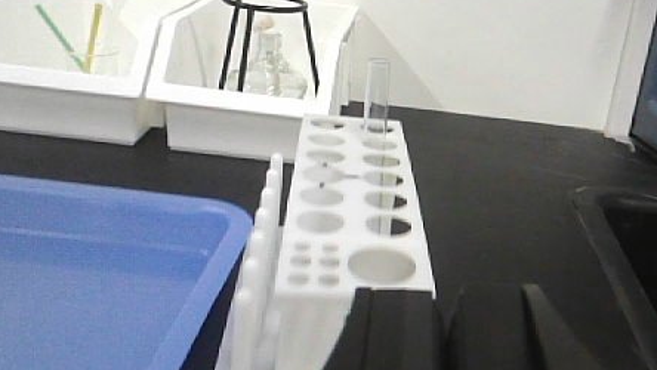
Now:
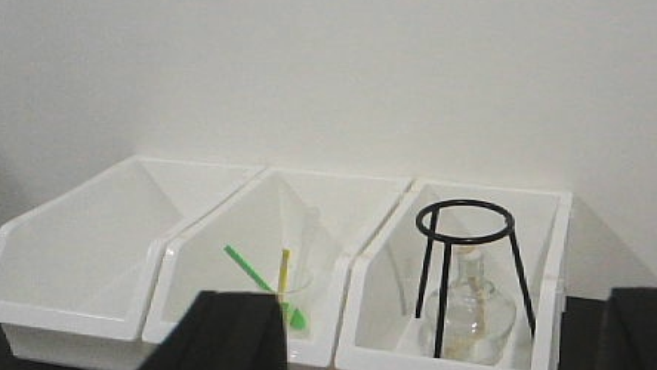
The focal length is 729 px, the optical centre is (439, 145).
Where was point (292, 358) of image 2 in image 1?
[103, 92]
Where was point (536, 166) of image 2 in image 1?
out of view
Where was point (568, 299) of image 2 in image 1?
[351, 101]
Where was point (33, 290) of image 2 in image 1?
out of view
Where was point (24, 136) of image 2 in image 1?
out of view
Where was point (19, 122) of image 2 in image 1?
out of view
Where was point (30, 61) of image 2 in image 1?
out of view
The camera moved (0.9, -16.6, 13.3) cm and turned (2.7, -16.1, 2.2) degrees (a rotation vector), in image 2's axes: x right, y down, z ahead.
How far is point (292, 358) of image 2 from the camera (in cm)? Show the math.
Match in image 1: (103, 92)
Lens distortion: small
Corrected for the turn = (103, 92) rotated by (-2.7, 16.1, -2.2) degrees = (328, 138)
Disparity in y = 138 - 358 = -220 px
Pixels from centre = 138 - 145 = -7 px
Depth = (focal length * move down - pixels from centre * move ahead) / disparity = (729 * (-16.6) - (-7) * 13.3) / (-220) = (-12101.4 - (-93.1)) / (-220) = -12008.3 / (-220) = 54.6 cm
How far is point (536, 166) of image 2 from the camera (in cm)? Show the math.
Match in image 1: out of view, so can't triangulate
Estimated depth ~ 70.6 cm
